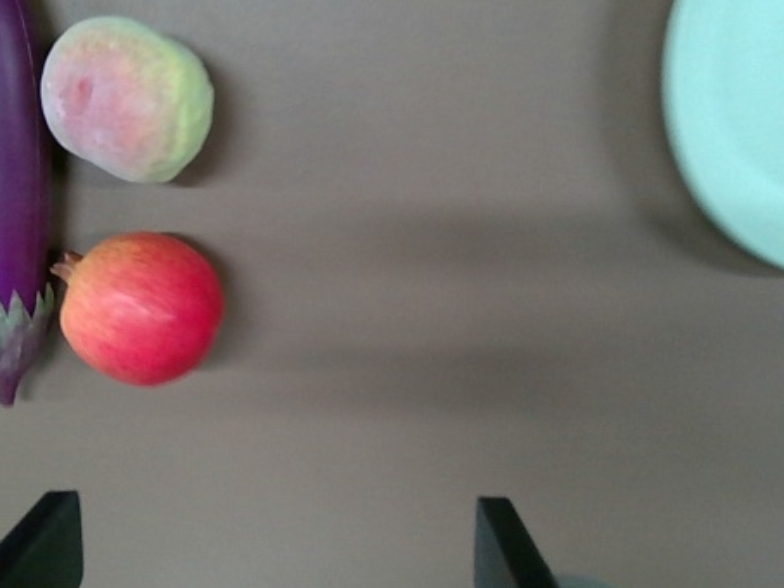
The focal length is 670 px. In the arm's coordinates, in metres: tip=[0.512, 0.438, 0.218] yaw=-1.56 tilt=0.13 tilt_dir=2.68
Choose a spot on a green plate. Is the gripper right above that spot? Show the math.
Green plate: at (771, 37)
Spot straight below the gripper: (328, 281)
Offset right in the picture ≈ 0.219 m
Offset up in the picture ≈ 0.127 m
Picture right, in the arm's axes = (cos(yaw), sin(yaw)) = (cos(-1.56), sin(-1.56)) = (0.011, -1.000)
Picture up, in the arm's axes = (-sin(yaw), cos(yaw)) = (1.000, 0.011)
Move = offset right × picture right + offset up × picture up = 0.219 × (0.011, -1.000) + 0.127 × (1.000, 0.011) = (0.129, -0.218) m
New position = tip + move = (0.512, 0.438) + (0.129, -0.218) = (0.641, 0.220) m
Length of the move = √(0.129² + (-0.218)²) = 0.253 m
Lined up (within 0.02 m)? 0.253 ≥ 0.02, so no
